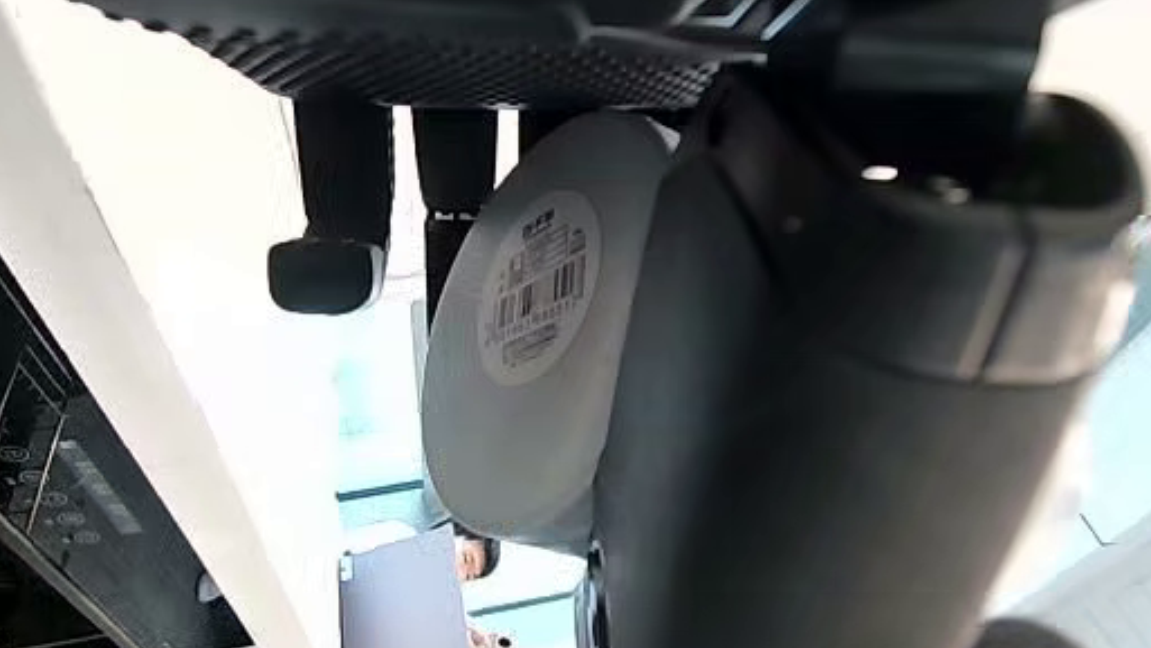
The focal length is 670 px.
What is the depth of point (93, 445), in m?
0.381
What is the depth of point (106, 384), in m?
0.301
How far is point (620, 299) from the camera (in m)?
0.080
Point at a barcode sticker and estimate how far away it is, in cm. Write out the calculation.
Position in the image: (544, 267)
Edge pixels: (506, 385), (570, 194)
Size in the image = sqrt((570 - 506)^2 + (385 - 194)^2) = 201 px
Actual size ≈ 2.9 cm
Depth = focal length * actual size / size in the image = 670 * 2.9 / 201 = 9.7 cm
